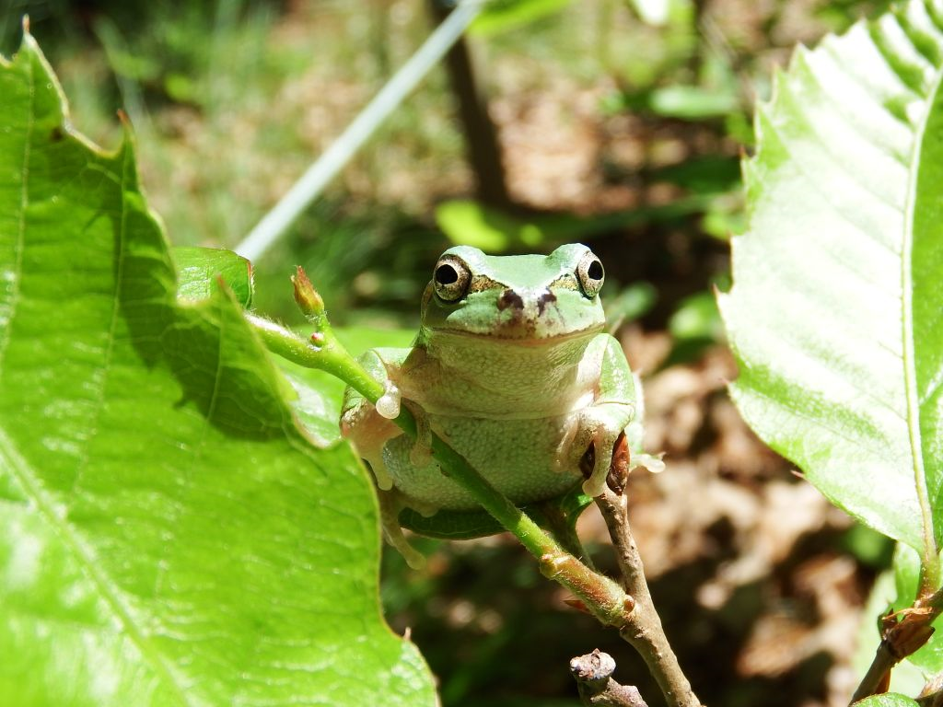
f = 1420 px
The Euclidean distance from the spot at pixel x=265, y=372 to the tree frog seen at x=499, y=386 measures 3.7 cm.
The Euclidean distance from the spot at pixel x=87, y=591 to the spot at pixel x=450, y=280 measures 4.6 cm.
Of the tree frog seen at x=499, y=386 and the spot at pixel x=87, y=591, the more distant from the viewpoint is the tree frog seen at x=499, y=386.
